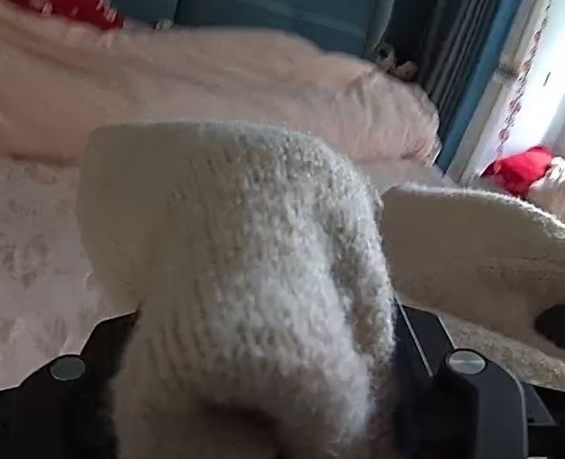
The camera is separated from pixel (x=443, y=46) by 2.11 m.
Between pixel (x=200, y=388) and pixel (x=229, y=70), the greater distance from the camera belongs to pixel (x=229, y=70).
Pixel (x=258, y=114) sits 1.21 m from the camera.
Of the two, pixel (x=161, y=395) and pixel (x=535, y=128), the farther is pixel (x=535, y=128).
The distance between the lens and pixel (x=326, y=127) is 1.38 m.
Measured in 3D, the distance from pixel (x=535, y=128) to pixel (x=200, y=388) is 2.65 m.
